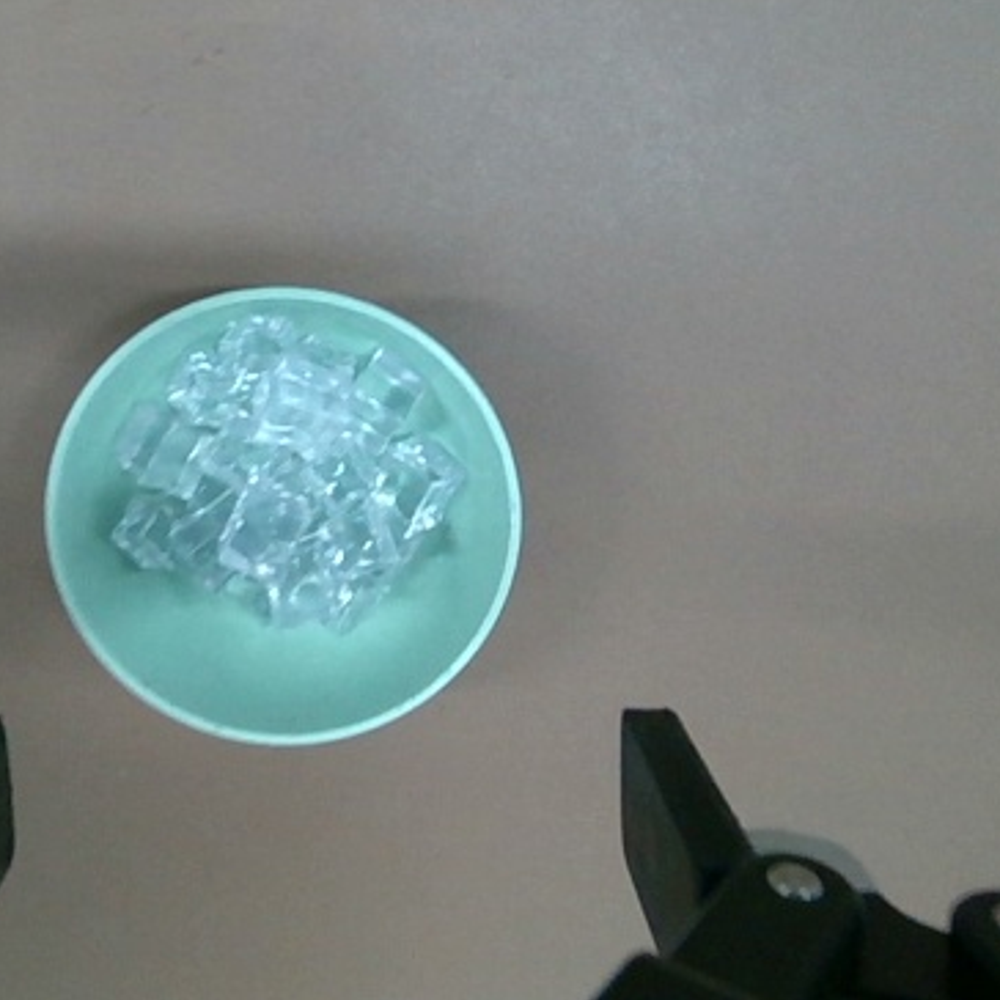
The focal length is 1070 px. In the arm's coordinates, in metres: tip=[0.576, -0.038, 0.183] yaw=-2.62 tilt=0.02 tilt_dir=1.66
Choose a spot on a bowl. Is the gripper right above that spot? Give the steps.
Bowl: pixel (193, 652)
Spot straight below the gripper: (350, 466)
Error right in the image ≈ -0.048 m
Error up in the image ≈ -0.054 m
Image right, in the arm's axes = (cos(yaw), sin(yaw)) = (cos(-2.62), sin(-2.62)) = (-0.867, -0.498)
Image up, in the arm's axes = (-sin(yaw), cos(yaw)) = (0.498, -0.867)
Move = error right × image right + error up × image up = -0.048 × (-0.867, -0.498) + (-0.054) × (0.498, -0.867) = (0.015, 0.071) m
Target = tip + move = (0.576, -0.038) + (0.015, 0.071) = (0.591, 0.033) m
Distance to move = √(0.015² + 0.071²) = 0.073 m
Lined up (within 0.02 m)? 0.073 ≥ 0.02, so no
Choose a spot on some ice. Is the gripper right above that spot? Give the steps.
Ice: pixel (289, 493)
Spot straight below the gripper: (350, 466)
Error right in the image ≈ -0.019 m
Error up in the image ≈ -0.009 m
Image right, in the arm's axes = (cos(yaw), sin(yaw)) = (cos(-2.62), sin(-2.62)) = (-0.867, -0.498)
Image up, in the arm's axes = (-sin(yaw), cos(yaw)) = (0.498, -0.867)
Move = error right × image right + error up × image up = -0.019 × (-0.867, -0.498) + (-0.009) × (0.498, -0.867) = (0.012, 0.017) m
Target = tip + move = (0.576, -0.038) + (0.012, 0.017) = (0.588, -0.021) m
Distance to move = √(0.012² + 0.017²) = 0.021 m
Lined up (within 0.02 m)? 0.021 ≥ 0.02, so no
